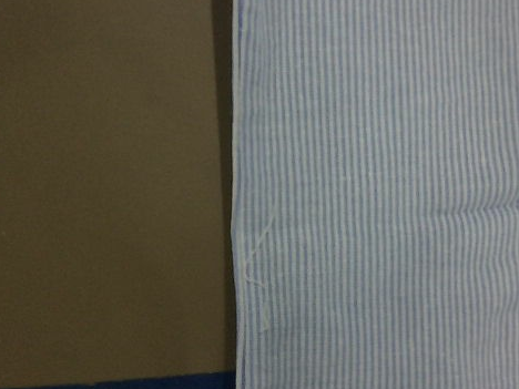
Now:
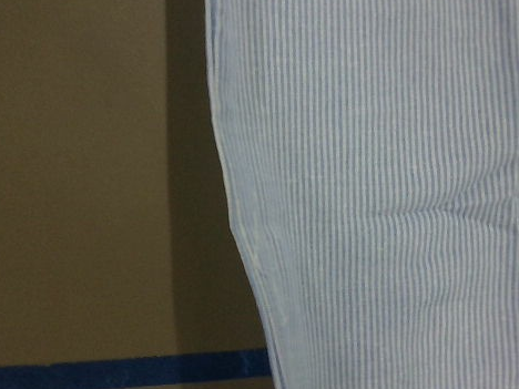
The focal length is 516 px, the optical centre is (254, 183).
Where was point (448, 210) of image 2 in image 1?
out of view
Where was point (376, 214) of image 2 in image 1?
[442, 213]
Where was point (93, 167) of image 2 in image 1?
[135, 169]
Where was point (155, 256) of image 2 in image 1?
[203, 264]
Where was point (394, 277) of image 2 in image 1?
[462, 282]
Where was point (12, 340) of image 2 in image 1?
[53, 358]
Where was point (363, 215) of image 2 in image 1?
[427, 215]
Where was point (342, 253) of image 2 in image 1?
[405, 257]
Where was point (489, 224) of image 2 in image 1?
out of view
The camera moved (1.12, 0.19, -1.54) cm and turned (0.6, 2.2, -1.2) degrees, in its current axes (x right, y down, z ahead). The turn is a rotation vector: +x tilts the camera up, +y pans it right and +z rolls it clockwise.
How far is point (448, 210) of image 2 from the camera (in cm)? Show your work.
Match in image 1: out of view, so can't triangulate
Estimated depth ≈ 19.9 cm
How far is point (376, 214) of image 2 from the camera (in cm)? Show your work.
Match in image 1: (442, 213)
Lens distortion: small
With the camera's turn undone = (442, 213) rotated by (-0.6, -2.2, 1.2) degrees = (419, 222)
Parallax in x = 419 − 376 = 43 px
Pixels from centre = 419 − 254 = 165 px
Depth = (focal length × move right − pixels from centre × move ahead) / parallax = (516 × 1.12 − 165 × (-1.54)) / 43 = (577.92 − (-254.1)) / 43 = 832.02 / 43 = 19.3 cm
